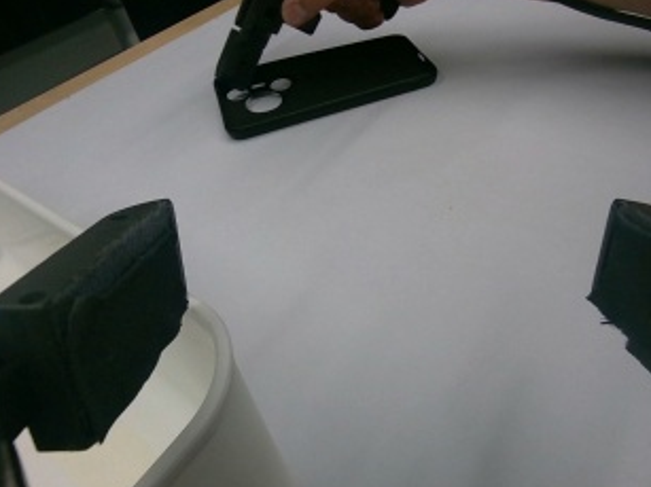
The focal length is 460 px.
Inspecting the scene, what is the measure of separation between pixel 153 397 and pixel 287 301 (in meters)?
0.070

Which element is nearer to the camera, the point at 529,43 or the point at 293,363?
the point at 293,363

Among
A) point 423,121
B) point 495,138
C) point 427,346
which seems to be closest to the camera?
point 427,346

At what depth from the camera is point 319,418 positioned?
7.07 inches

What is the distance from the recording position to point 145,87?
435 mm

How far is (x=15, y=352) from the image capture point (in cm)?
6.4

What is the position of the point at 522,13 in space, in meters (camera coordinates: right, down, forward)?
(0.186, -0.217, 0.417)

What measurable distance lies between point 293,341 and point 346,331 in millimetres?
24

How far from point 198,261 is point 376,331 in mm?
109

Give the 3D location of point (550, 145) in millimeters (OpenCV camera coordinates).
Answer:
(139, -61, 273)

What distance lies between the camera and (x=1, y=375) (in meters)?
0.063

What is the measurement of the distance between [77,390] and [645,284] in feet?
0.298

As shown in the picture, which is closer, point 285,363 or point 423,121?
point 285,363

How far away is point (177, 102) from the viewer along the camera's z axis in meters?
0.402

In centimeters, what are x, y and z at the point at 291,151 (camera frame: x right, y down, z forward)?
(-2.2, -6.3, 31.6)

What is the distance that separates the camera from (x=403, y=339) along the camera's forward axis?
0.197 m

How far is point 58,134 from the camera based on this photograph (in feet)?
1.299

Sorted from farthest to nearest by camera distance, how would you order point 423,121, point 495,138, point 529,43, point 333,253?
point 529,43, point 423,121, point 495,138, point 333,253

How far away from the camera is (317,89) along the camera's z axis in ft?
1.171

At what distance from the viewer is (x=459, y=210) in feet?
0.809

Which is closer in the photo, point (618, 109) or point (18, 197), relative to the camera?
point (18, 197)

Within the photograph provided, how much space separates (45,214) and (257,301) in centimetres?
10.3

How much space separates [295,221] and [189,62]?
0.932ft
